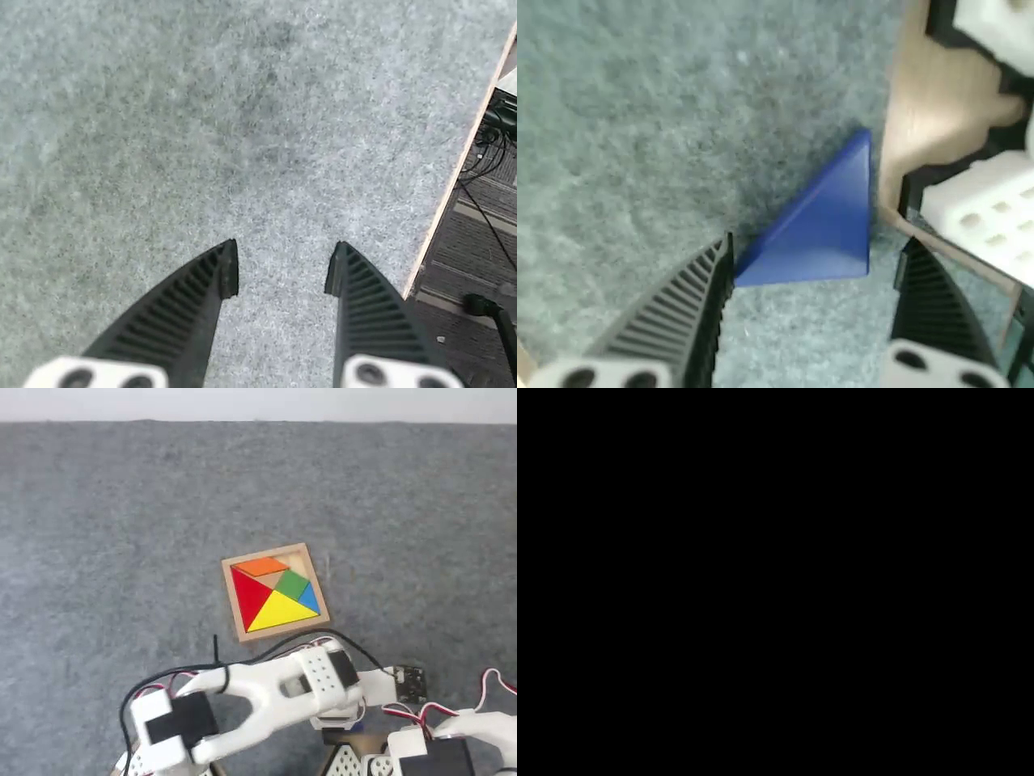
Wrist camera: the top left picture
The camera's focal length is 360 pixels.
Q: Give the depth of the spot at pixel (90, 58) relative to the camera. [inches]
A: 6.3 inches
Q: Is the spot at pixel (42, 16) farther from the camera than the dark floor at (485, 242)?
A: No
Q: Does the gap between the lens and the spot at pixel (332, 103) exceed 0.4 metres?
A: No
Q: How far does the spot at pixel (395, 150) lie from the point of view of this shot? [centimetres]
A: 17.1 centimetres
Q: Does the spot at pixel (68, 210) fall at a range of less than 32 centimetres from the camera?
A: Yes
